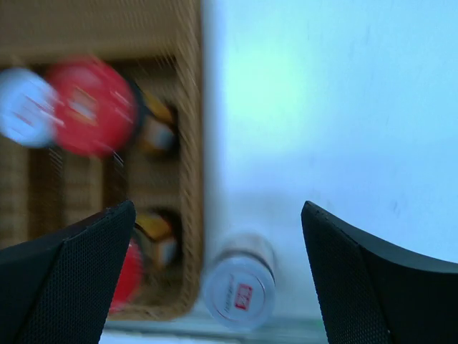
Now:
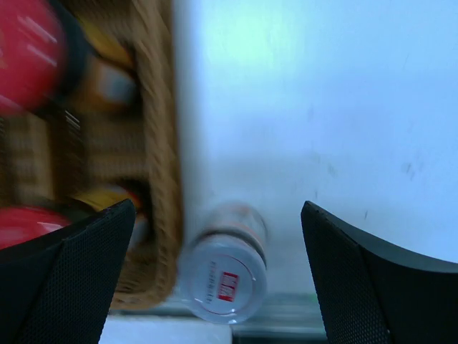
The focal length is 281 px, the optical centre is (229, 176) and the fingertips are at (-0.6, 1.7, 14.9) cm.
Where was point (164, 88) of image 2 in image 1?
[197, 137]
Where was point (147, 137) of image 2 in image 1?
[181, 174]
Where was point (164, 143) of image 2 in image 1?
[194, 180]
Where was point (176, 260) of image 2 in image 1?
[199, 278]
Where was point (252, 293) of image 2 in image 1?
[263, 303]
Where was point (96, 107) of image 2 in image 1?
[145, 151]
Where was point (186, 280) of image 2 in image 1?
[209, 291]
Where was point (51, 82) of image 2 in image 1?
[126, 134]
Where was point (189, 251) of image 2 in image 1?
[210, 268]
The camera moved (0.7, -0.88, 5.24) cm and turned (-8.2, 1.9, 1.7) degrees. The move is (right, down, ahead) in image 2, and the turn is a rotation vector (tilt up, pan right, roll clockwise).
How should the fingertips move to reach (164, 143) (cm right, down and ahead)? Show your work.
Same point in image 1: (194, 180)
Lens distortion: small
With the camera's turn undone = (194, 180) rotated by (8.2, -1.9, -1.7) degrees = (184, 141)
Disparity in x = 184 − 164 = 20 px
Pixels from centre = 184 − 229 = -45 px
Depth = (focal length × move right − pixels from centre × move ahead) / disparity = (281 × 0.7 − (-45) × 5.24) / 20 = (196.7 − (-235.8)) / 20 = 432.5 / 20 = 21.6 cm
Right of the camera = (x − centre x) × depth / focal length = (164 − 229) × 21.6 / 281 = -5.0 cm
Down from the camera = (y − centre y) × depth / focal length = (143 − 176) × 21.6 / 281 = -2.5 cm
From the fingertips = (right, down, depth) − fingertips = (-5.0, -2.5, 21.6) − (-0.6, 1.7, 14.9) = (-4.4, -4.2, 6.7) cm
Would closing now pinch that exact spot? no
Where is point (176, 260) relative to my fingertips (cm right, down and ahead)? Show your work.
Same point in image 1: (199, 278)
Lens distortion: small
With the camera's turn undone = (199, 278) rotated by (8.2, -1.9, -1.7) degrees = (193, 236)
Disparity in y = 236 − 260 = -24 px
Pixels from centre = 236 − 176 = 60 px
Depth = (focal length × move down − pixels from centre × move ahead) / disparity = (281 × (-0.88) − 60 × 5.24) / (-24) = (-247.28 − 314.4) / (-24) = -561.68 / (-24) = 23.4 cm
Right of the camera = (x − centre x) × depth / focal length = (176 − 229) × 23.4 / 281 = -4.4 cm
Down from the camera = (y − centre y) × depth / focal length = (260 − 176) × 23.4 / 281 = 7.0 cm
From the fingertips = (right, down, depth) − fingertips = (-4.4, 7.0, 23.4) − (-0.6, 1.7, 14.9) = (-3.8, 5.3, 8.5) cm
Would closing now pinch that exact spot? no
